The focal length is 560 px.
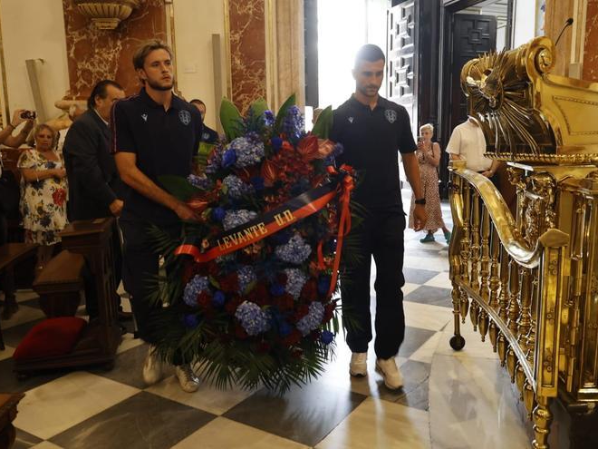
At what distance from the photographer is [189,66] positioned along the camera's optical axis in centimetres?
670

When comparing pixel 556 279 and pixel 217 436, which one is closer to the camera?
pixel 556 279

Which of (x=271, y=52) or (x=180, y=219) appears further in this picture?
(x=271, y=52)

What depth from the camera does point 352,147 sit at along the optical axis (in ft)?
8.52

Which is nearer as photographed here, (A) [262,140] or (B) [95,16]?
(A) [262,140]

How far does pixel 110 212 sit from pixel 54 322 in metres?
0.90

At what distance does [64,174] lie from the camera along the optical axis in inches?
178

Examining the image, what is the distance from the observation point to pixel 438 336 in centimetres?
326

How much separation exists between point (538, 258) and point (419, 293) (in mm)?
2532

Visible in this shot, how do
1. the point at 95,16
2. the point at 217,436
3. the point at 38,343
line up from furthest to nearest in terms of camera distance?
the point at 95,16
the point at 38,343
the point at 217,436

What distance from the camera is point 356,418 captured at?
7.73 feet

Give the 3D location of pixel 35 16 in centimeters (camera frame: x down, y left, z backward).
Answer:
(-249, 316, -687)

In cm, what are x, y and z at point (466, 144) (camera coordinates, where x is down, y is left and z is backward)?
(-76, -160, -522)

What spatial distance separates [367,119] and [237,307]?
3.43 feet

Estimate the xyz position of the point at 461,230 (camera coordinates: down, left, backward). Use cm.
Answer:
(3, -85, -286)

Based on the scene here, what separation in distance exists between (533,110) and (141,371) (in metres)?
2.31

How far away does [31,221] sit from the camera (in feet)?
14.6

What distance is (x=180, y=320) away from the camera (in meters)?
2.53

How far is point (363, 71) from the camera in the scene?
2.55m

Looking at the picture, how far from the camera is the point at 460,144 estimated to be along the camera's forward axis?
17.2 ft

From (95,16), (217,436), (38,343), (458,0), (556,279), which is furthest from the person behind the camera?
(458,0)

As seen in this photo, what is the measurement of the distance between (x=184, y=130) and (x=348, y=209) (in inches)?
36.8

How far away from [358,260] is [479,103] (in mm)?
887
